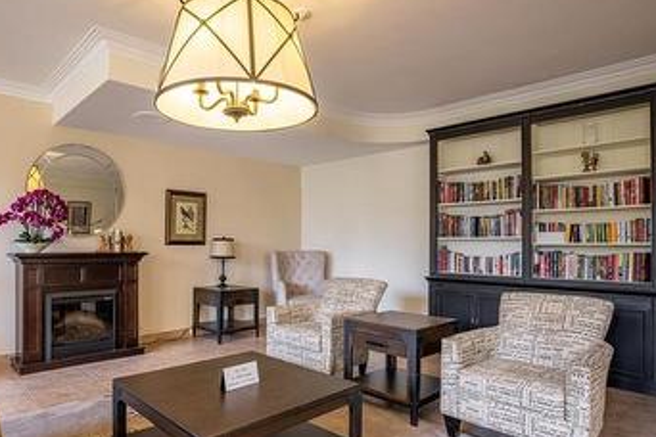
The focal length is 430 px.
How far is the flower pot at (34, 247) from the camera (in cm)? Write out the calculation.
Endpoints: (13, 244), (51, 244)
True size ≈ 33.5 cm
Size in pixels = 51 - 13 = 38 px
Depth = focal length · true size / size in pixels = 430 · 33.5 / 38 = 379.1 cm
